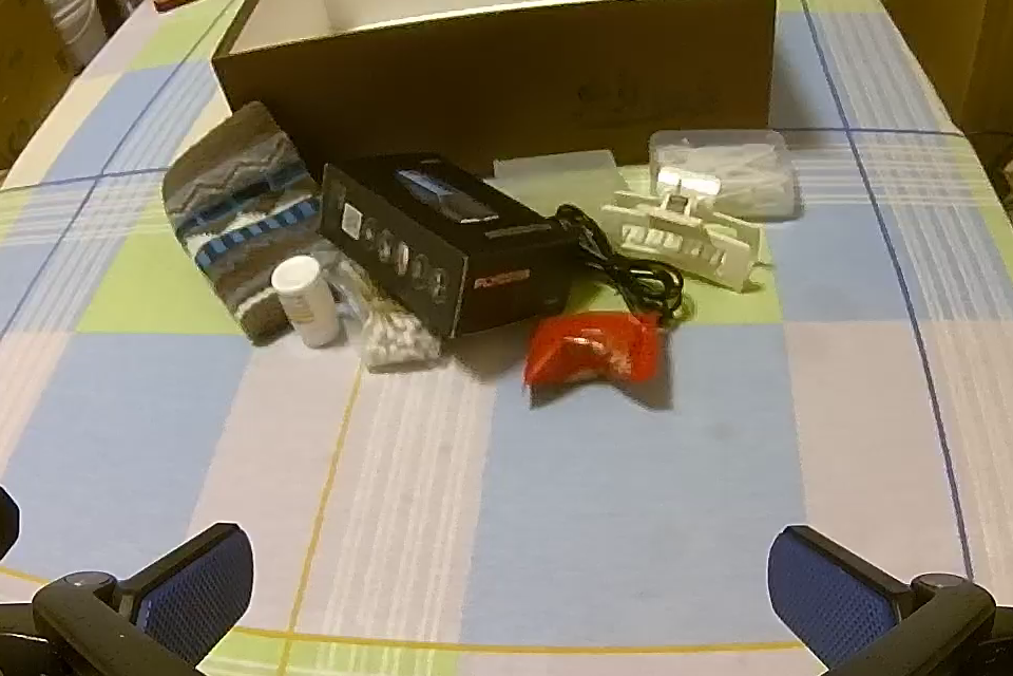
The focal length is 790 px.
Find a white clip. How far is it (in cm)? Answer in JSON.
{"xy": [714, 247], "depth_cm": 40.7}
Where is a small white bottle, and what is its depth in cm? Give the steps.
Position in the image: (304, 295)
Edges: (288, 259), (327, 342)
Apparent size = √((327 - 288)² + (342 - 259)²) = 92 px
Real size ≈ 5.0 cm
Distance = focal length × real size / apparent size = 790 × 5.0 / 92 = 42.9 cm
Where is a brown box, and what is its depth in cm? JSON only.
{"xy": [480, 27], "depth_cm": 42.1}
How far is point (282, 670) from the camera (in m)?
0.314
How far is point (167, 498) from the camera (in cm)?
37.8
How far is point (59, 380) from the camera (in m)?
0.442
